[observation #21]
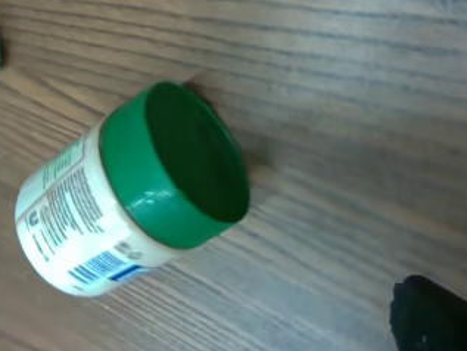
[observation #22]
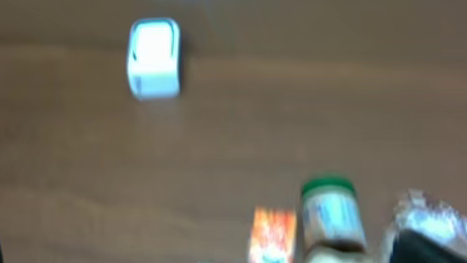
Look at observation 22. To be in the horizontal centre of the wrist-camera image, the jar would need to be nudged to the left.
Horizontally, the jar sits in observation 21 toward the left.
